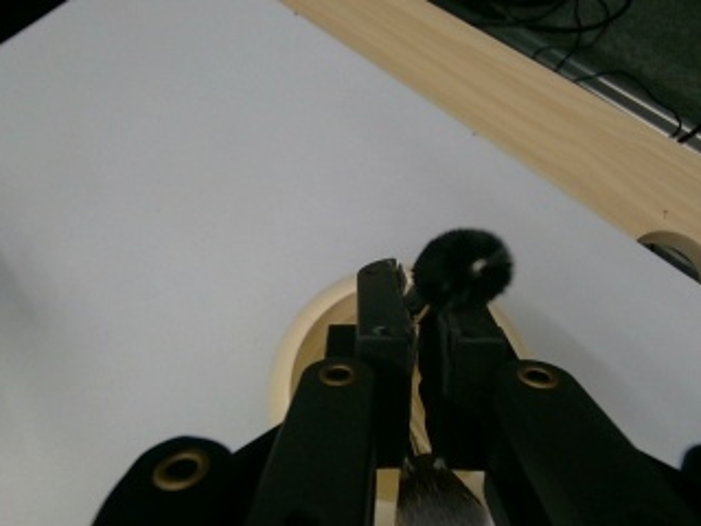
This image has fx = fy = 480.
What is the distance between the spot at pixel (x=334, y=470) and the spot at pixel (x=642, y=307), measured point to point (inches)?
10 in
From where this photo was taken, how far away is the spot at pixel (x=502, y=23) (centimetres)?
127 cm
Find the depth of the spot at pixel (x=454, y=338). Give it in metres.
0.08 m
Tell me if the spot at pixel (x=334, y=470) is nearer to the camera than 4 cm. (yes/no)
No
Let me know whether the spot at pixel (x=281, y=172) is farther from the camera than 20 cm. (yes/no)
Yes
